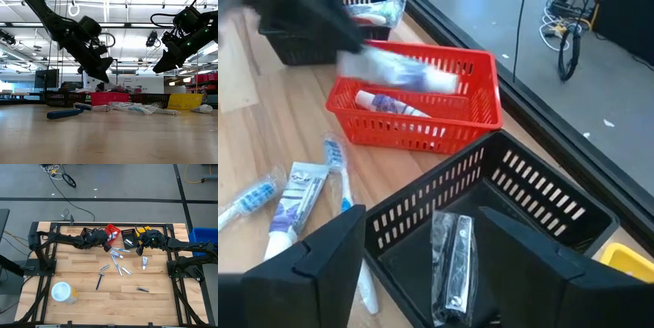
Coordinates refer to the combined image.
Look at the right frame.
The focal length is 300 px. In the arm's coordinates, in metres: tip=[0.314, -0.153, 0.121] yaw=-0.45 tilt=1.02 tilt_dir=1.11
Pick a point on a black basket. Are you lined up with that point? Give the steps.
Black basket: pixel (537, 197)
Where the gripper would land if lowered straight down: (408, 301)
Gap right in the picture ~ 0.106 m
Gap up in the picture ~ 0.075 m
Picture right, in the arm's axes = (cos(yaw), sin(yaw)) = (cos(-0.45), sin(-0.45)) = (0.900, -0.435)
Picture up, in the arm's axes = (-sin(yaw), cos(yaw)) = (0.435, 0.900)
Move = gap right * picture right + gap up * picture up = 0.106 * (0.900, -0.435) + 0.075 * (0.435, 0.900) = (0.128, 0.021) m
Goal = tip + move = (0.314, -0.153) + (0.128, 0.021) = (0.442, -0.132) m
Distance to move = sqrt(0.128**2 + 0.021**2) = 0.130 m
Lined up (within 0.02 m)? 0.130 >= 0.02, so no
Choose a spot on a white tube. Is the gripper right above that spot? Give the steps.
White tube: pixel (291, 205)
Where the gripper would land if lowered straight down: (408, 301)
Gap right in the picture ~ -0.096 m
Gap up in the picture ~ 0.069 m
Picture right, in the arm's axes = (cos(yaw), sin(yaw)) = (cos(-0.45), sin(-0.45)) = (0.900, -0.435)
Picture up, in the arm's axes = (-sin(yaw), cos(yaw)) = (0.435, 0.900)
Move = gap right * picture right + gap up * picture up = -0.096 * (0.900, -0.435) + 0.069 * (0.435, 0.900) = (-0.056, 0.104) m
Goal = tip + move = (0.314, -0.153) + (-0.056, 0.104) = (0.258, -0.049) m
Distance to move = sqrt((-0.056)**2 + 0.104**2) = 0.118 m
Lined up (within 0.02 m)? 0.118 >= 0.02, so no
